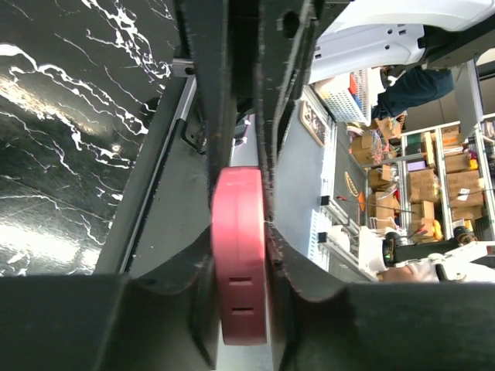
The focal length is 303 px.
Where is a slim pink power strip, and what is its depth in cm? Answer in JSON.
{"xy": [240, 255], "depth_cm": 9.7}
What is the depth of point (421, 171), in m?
3.63
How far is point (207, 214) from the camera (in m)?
0.50
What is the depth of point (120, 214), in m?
0.39
